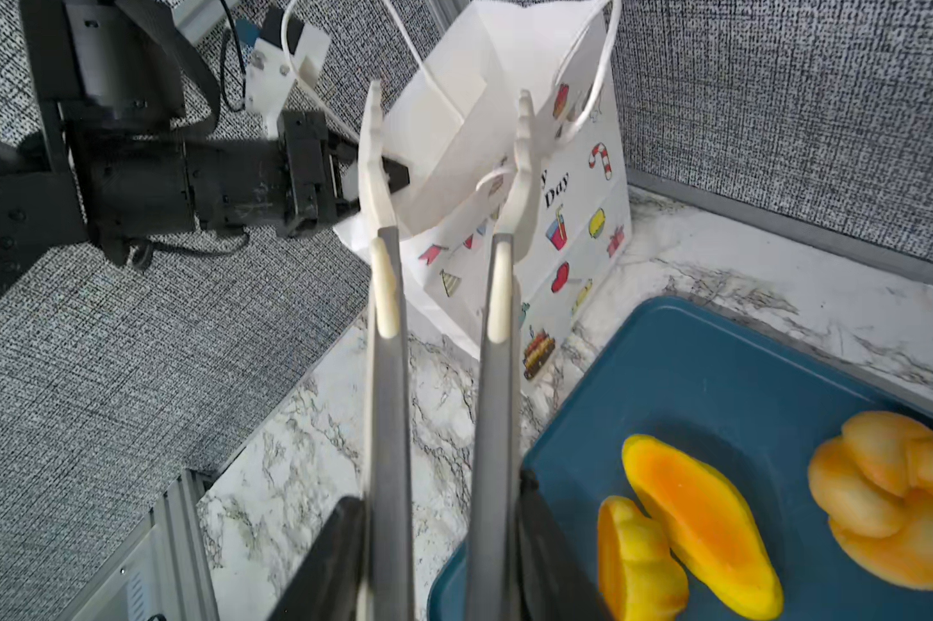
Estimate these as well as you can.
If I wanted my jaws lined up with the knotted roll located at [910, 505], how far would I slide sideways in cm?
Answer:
right 30.0
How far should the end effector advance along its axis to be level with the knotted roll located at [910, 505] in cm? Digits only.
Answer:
12.5
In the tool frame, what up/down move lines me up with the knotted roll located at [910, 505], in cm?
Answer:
down 15.4
